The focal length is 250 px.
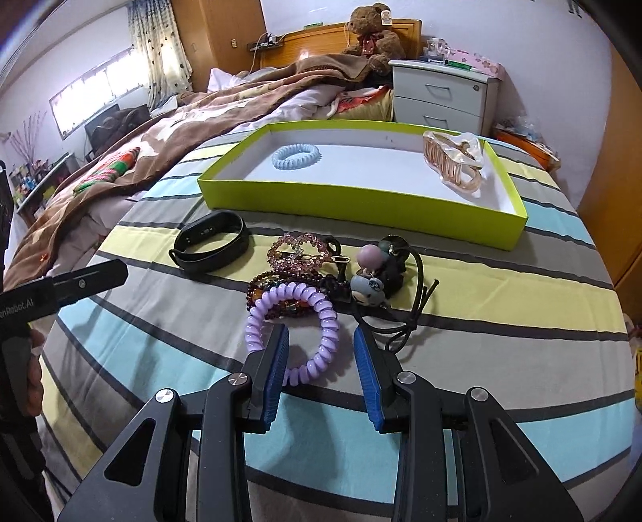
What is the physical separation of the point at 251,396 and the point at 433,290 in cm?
11.4

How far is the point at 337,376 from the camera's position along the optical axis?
114mm

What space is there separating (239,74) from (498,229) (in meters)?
2.22

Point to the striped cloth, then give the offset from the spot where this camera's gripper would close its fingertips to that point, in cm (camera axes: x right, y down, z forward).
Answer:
(502, 321), offset (10.8, -0.6, -1.4)

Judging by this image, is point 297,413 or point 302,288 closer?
point 297,413

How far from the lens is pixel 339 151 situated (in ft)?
0.85

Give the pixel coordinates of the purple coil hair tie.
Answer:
(295, 317)

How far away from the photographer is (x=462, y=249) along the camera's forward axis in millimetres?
153

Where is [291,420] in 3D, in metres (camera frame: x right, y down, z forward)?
(-0.013, 0.072, 0.102)

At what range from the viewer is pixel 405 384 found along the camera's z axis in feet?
0.24

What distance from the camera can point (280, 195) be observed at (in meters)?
0.18

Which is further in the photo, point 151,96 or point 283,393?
point 151,96

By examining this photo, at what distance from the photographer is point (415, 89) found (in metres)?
0.72

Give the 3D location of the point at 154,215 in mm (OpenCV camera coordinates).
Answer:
(-196, -65, 241)

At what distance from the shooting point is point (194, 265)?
0.530 feet

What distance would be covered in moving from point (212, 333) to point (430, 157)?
9.77 inches

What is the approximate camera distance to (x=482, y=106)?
586mm

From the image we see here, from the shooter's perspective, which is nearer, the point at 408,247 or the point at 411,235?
the point at 408,247

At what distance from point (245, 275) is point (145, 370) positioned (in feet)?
0.32

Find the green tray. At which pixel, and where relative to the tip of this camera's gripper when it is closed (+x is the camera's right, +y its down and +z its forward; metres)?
(361, 197), offset (0.027, -0.085, 0.030)
